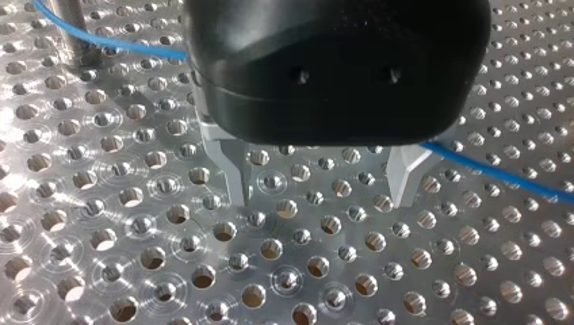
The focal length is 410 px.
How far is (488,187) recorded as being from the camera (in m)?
0.20

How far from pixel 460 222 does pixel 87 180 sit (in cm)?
16.3

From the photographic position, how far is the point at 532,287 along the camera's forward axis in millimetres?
177

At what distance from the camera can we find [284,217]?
175 millimetres

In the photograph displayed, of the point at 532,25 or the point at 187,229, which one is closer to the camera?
the point at 187,229

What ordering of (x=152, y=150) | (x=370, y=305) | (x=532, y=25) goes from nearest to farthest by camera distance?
1. (x=370, y=305)
2. (x=152, y=150)
3. (x=532, y=25)

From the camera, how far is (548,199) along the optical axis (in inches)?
8.08

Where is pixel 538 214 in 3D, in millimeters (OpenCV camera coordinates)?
(119, 19, 199)

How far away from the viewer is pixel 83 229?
0.16 meters

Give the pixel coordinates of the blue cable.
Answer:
(500,175)

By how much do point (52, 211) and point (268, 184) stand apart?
0.09 metres

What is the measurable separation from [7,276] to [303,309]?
10.6cm

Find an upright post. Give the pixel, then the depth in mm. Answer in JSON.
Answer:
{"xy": [80, 50], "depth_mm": 194}

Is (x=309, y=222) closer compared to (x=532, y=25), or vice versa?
(x=309, y=222)

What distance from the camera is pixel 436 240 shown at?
0.18 m

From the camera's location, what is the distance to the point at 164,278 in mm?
152

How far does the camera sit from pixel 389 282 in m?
0.17

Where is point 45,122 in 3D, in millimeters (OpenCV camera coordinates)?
(-107, -23, 179)

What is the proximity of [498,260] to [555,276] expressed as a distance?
27 millimetres
